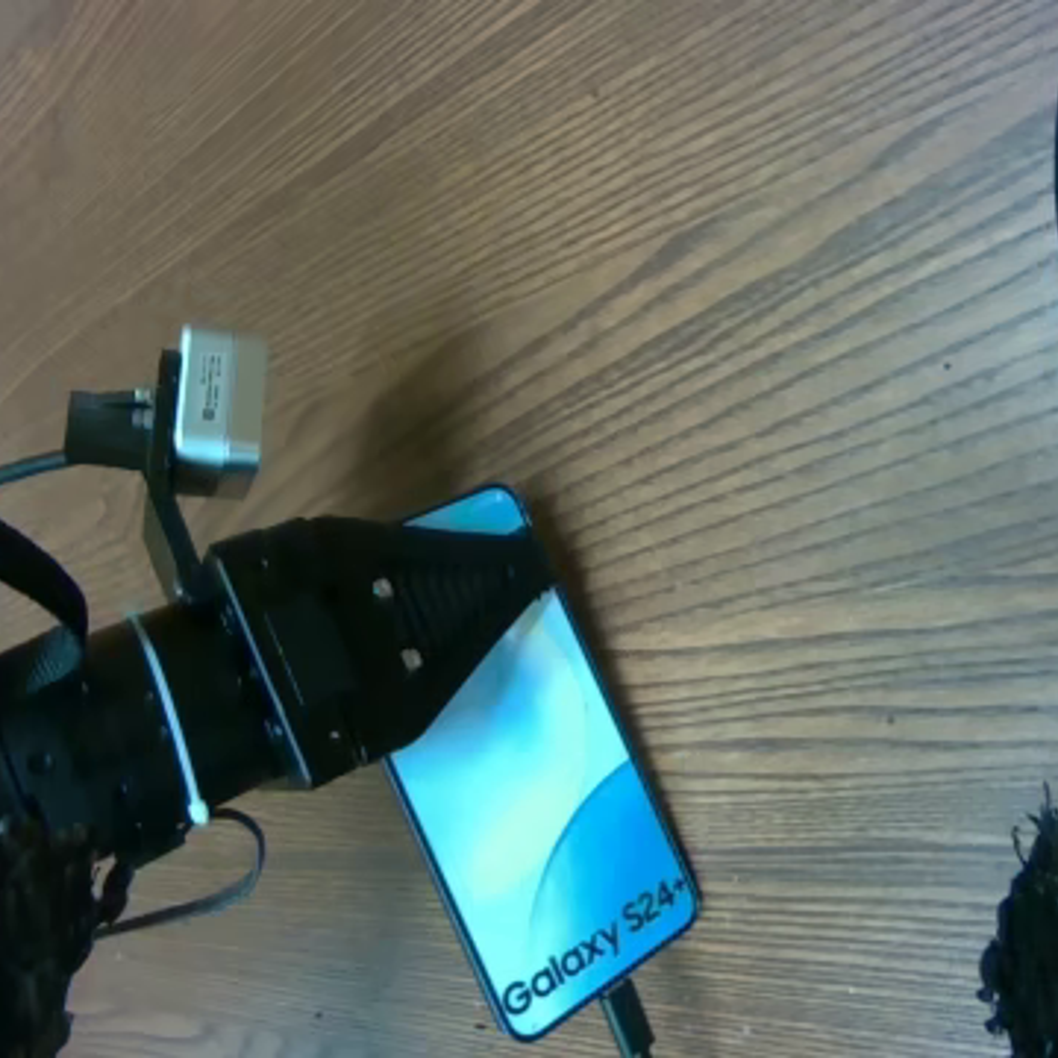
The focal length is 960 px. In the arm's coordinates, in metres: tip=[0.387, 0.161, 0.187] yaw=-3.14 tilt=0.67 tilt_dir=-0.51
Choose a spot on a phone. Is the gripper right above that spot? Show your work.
Phone: at (530, 806)
Spot straight below the gripper: (981, 588)
Offset right in the picture: about -0.122 m
Offset up in the picture: about -0.078 m
Picture right, in the arm's axes = (cos(yaw), sin(yaw)) = (cos(-3.14), sin(-3.14)) = (-1.000, -0.002)
Picture up, in the arm's axes = (-sin(yaw), cos(yaw)) = (0.002, -1.000)
Move = offset right * picture right + offset up * picture up = -0.122 * (-1.000, -0.002) + (-0.078) * (0.002, -1.000) = (0.122, 0.078) m
New position = tip + move = (0.387, 0.161) + (0.122, 0.078) = (0.509, 0.239) m
Distance to move = sqrt(0.122^2 + 0.078^2) = 0.145 m
Lined up (within 0.02 m)? 0.145 >= 0.02, so no
